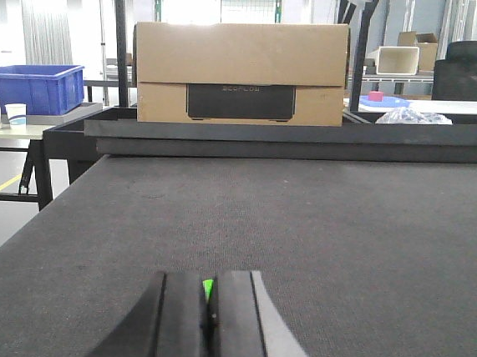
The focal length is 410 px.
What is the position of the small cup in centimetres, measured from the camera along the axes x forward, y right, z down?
(166.5, -73.6, -27.3)
